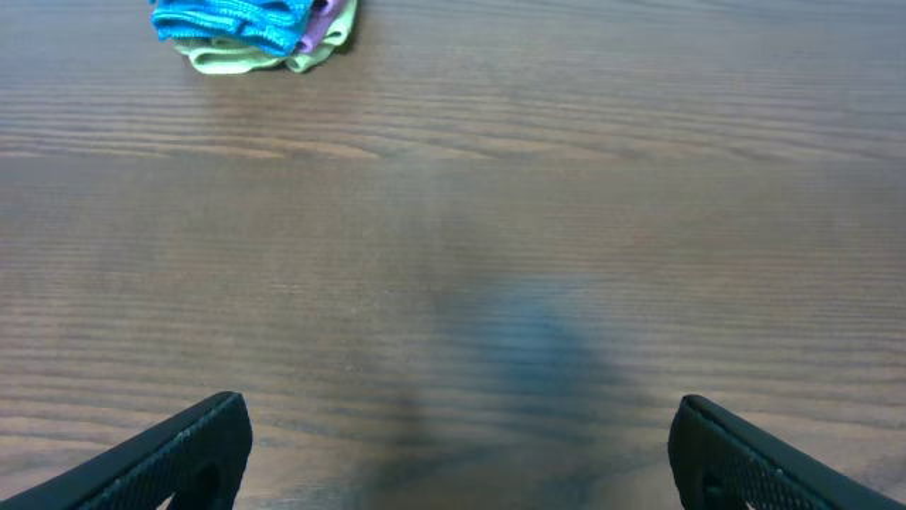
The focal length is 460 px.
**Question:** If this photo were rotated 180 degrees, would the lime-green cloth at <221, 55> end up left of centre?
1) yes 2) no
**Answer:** 2

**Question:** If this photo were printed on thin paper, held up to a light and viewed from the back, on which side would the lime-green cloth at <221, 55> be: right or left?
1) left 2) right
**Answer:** 2

